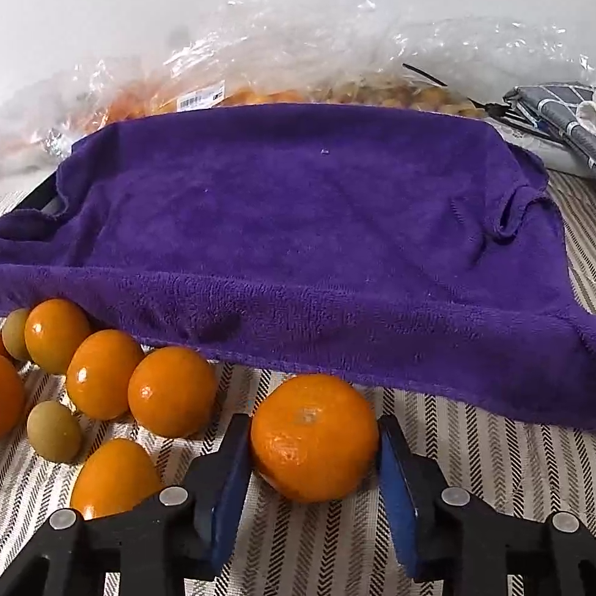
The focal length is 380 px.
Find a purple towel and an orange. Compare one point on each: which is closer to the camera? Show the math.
Purple towel: at (393, 248), depth ≈ 18.0 cm
Orange: at (315, 430), depth ≈ 10.1 cm
Compare the depths: 10.1 < 18.0
Closer: orange
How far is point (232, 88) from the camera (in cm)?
31.1
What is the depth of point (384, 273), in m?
0.170
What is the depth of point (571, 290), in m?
0.117
